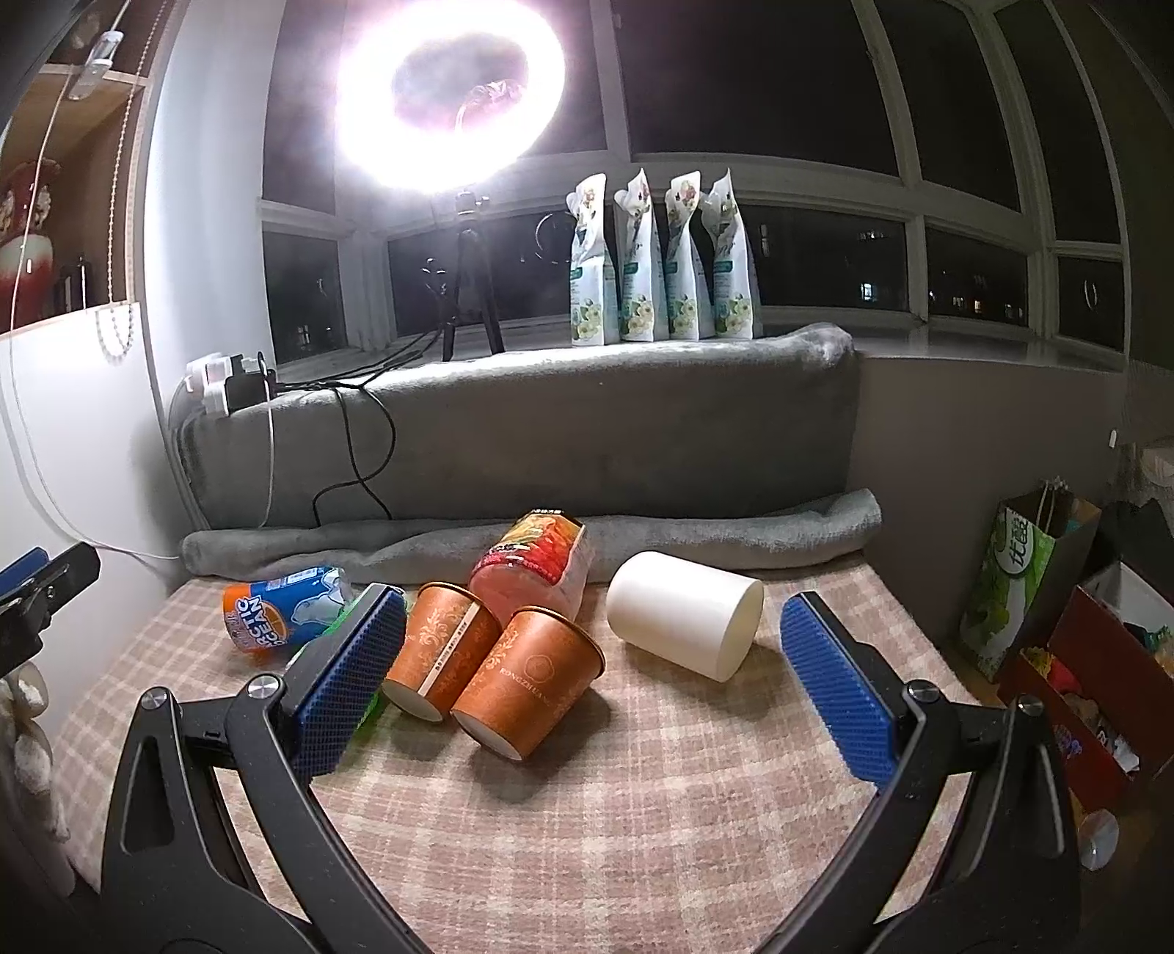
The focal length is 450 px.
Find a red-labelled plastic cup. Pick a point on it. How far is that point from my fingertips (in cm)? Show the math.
Where the fingertips would meet: at (594, 588), depth ≈ 12.9 cm
Red-labelled plastic cup: at (540, 569), depth ≈ 30.3 cm
Forward = object depth - fingertip depth = 30.3 - 12.9 = 17.4 cm
Right of the fingertips ≈ -3.6 cm
Down from the fingertips ≈ 3.6 cm
Total distance = sqrt(forward^2 + right^2 + down^2) = sqrt(17.4^2 + (-3.6)^2 + 3.6^2) = 18.1 cm
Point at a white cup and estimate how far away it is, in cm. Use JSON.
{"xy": [683, 624], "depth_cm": 26.7}
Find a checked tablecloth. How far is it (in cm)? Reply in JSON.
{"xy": [661, 808], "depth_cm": 19.2}
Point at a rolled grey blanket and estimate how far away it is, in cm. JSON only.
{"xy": [422, 550], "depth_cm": 41.0}
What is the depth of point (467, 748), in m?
0.242
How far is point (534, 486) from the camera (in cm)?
43.3
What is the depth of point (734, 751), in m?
0.222
